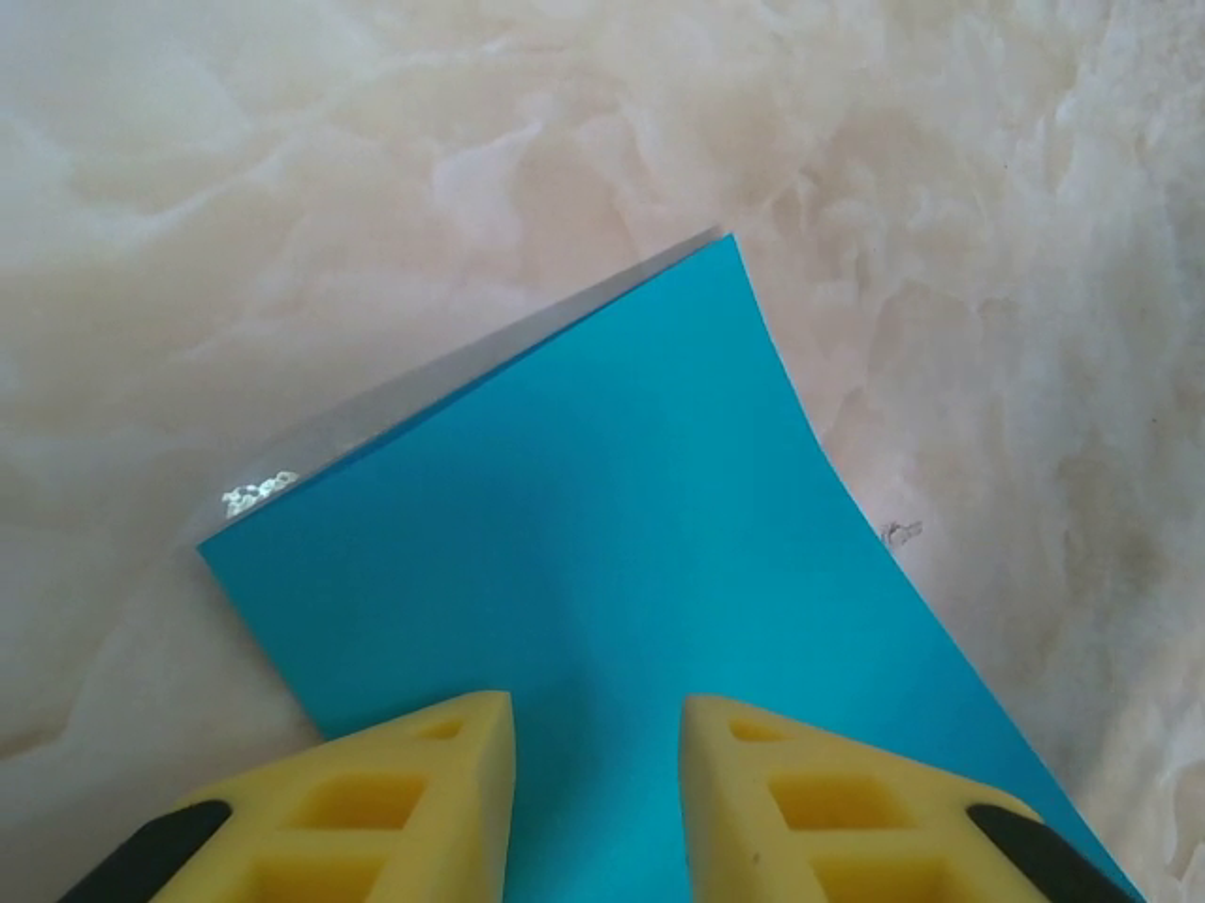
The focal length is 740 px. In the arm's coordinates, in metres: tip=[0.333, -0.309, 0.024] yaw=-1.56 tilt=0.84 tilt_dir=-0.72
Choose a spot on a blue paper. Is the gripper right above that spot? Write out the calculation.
Blue paper: pixel (616, 531)
Going straight down, the gripper lands at: (557, 715)
Error right in the image ≈ 0.009 m
Error up in the image ≈ 0.025 m
Image right, in the arm's axes = (cos(yaw), sin(yaw)) = (cos(-1.56), sin(-1.56)) = (0.011, -1.000)
Image up, in the arm's axes = (-sin(yaw), cos(yaw)) = (1.000, 0.011)
Move = error right × image right + error up × image up = 0.009 × (0.011, -1.000) + 0.025 × (1.000, 0.011) = (0.025, -0.009) m
Goal = tip + move = (0.333, -0.309) + (0.025, -0.009) = (0.358, -0.318) m
Distance to move = √(0.025² + (-0.009)²) = 0.027 m
Lined up (within 0.02 m)? 0.027 ≥ 0.02, so no
